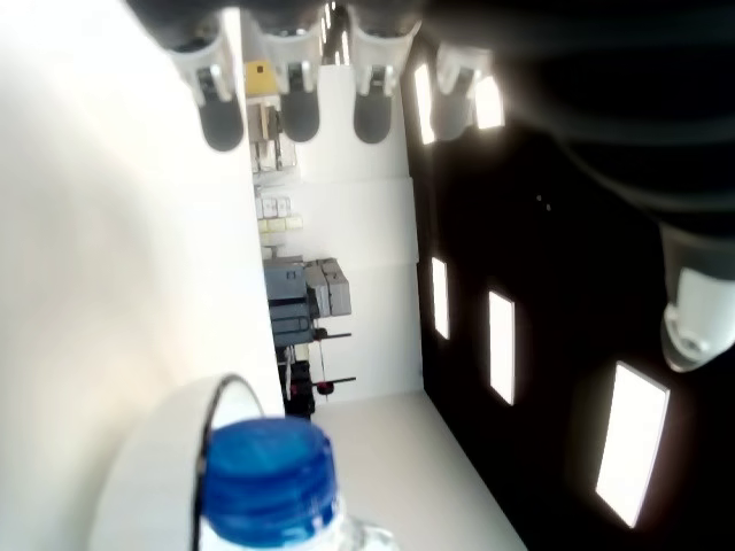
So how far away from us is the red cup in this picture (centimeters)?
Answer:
I can't see the red cup here.
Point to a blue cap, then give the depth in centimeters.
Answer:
(265, 483), 7.7 centimeters
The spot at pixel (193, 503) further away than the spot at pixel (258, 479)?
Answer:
No
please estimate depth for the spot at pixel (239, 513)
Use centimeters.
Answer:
7.5 centimeters.
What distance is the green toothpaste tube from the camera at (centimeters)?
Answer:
I can't see the green toothpaste tube here.
